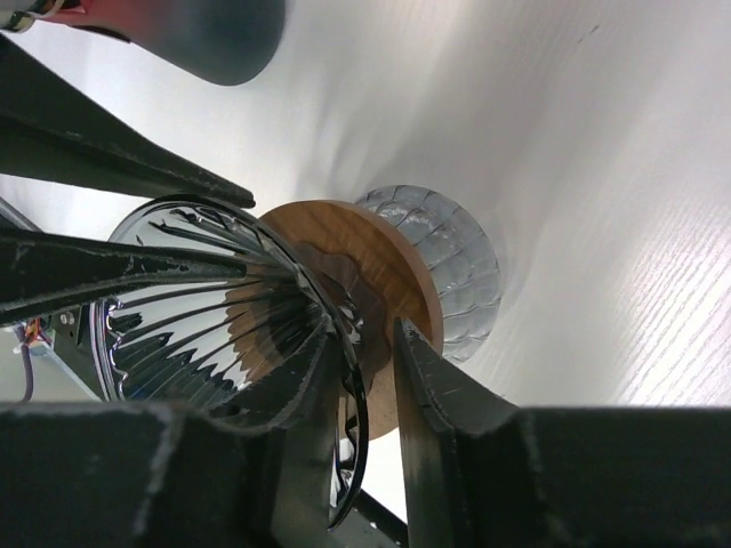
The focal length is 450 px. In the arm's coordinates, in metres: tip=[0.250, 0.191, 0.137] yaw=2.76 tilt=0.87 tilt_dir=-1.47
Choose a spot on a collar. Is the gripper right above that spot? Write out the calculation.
Collar: at (353, 244)
Where the gripper would land: (385, 318)
Error right in the image ≈ -0.013 m
Error up in the image ≈ 0.027 m
Image right, in the arm's axes = (cos(yaw), sin(yaw)) = (cos(2.76), sin(2.76)) = (-0.928, 0.372)
Image up, in the arm's axes = (-sin(yaw), cos(yaw)) = (-0.372, -0.928)
Move = error right × image right + error up × image up = -0.013 × (-0.928, 0.372) + 0.027 × (-0.372, -0.928) = (0.002, -0.030) m
New position = tip + move = (0.250, 0.191) + (0.002, -0.030) = (0.252, 0.161) m
Distance to move = √(0.002² + (-0.030)²) = 0.030 m
Lined up (within 0.02 m)? 0.030 ≥ 0.02, so no
